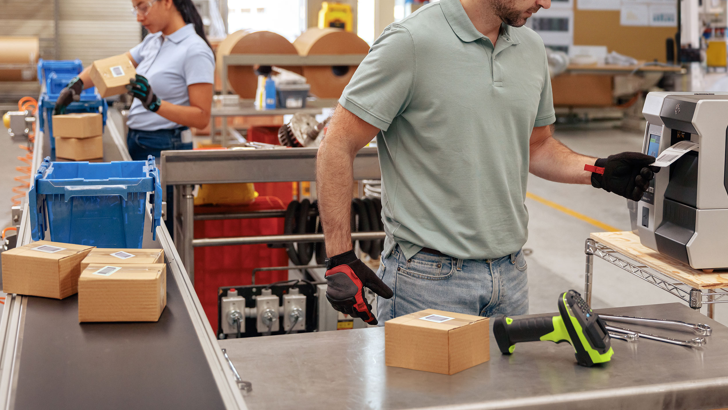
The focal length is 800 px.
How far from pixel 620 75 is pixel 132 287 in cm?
1056

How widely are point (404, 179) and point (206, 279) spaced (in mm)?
2015

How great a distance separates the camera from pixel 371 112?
1.67 meters

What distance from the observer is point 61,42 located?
1260cm

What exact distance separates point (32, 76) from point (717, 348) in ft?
37.5

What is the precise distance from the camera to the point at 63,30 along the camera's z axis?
1258 centimetres

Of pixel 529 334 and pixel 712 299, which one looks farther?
pixel 712 299

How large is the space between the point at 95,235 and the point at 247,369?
60cm

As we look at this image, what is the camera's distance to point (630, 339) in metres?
1.62

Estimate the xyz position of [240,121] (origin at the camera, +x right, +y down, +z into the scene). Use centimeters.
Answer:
(-100, -68, 659)

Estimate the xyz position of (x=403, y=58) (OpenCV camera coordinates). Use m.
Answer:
(0.08, -0.31, 1.68)

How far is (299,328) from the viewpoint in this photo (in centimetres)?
299

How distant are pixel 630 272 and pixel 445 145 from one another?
836 mm

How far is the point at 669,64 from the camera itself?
11.0 m

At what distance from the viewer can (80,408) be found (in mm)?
1174

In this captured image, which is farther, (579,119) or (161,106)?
(579,119)

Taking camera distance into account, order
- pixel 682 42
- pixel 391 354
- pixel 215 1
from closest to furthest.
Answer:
pixel 391 354, pixel 682 42, pixel 215 1

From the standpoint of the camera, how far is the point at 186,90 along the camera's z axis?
343 cm

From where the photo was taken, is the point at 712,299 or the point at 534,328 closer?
the point at 534,328

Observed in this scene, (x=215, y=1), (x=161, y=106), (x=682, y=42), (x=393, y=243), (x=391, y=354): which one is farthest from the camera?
(x=215, y=1)

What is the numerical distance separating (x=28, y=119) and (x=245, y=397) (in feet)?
10.7

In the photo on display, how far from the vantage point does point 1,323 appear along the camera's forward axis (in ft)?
4.99

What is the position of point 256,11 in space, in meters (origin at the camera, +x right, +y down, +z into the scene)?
(-1.76, -3.17, 13.18)
